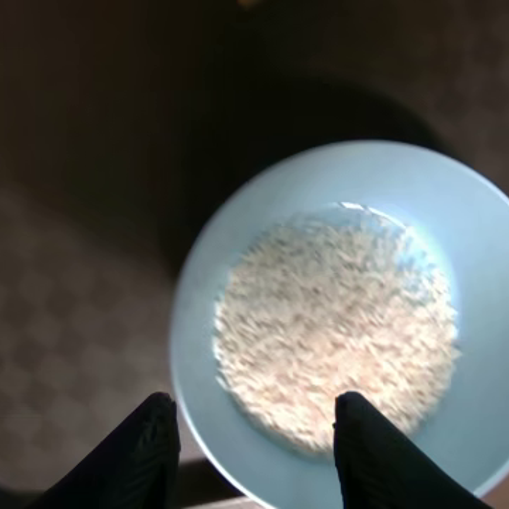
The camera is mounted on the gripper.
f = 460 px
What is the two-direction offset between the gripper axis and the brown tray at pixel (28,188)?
It needs 8.6 cm left and 1.7 cm up.

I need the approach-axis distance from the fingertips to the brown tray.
The brown tray: 10.0 cm.

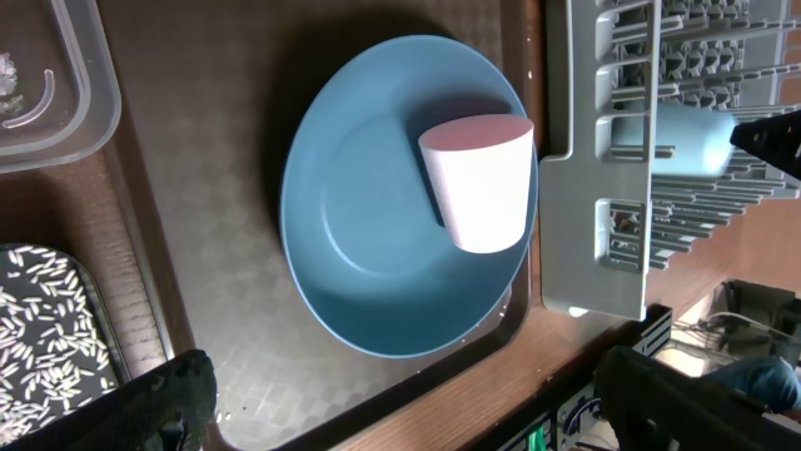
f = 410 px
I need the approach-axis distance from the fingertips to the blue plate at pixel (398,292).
The blue plate: 18.4 cm.

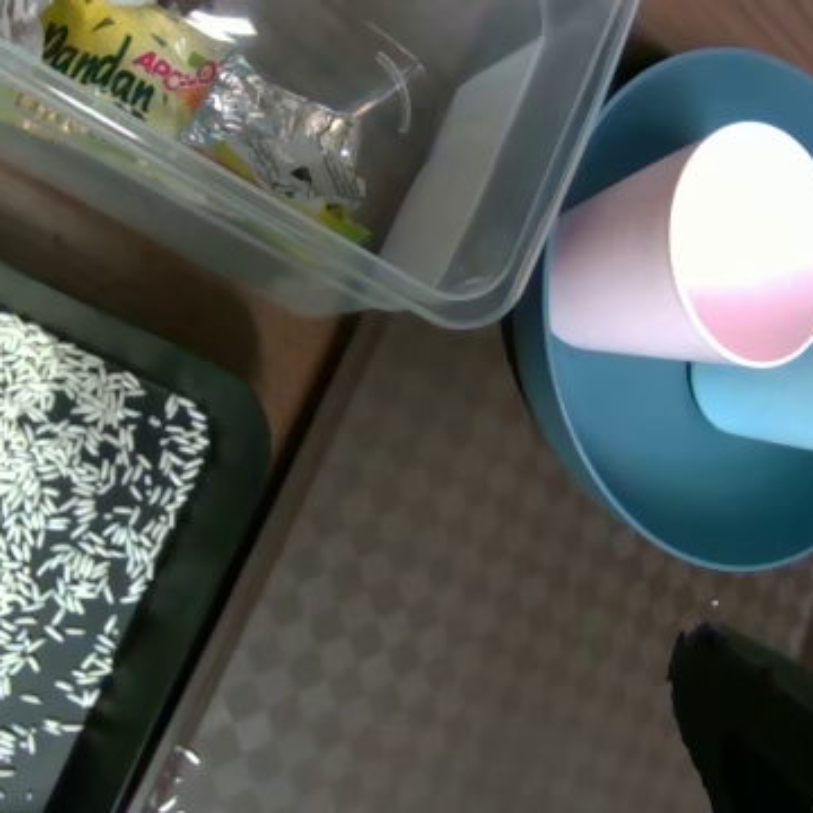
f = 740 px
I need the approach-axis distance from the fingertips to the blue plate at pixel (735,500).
The blue plate: 19.8 cm.

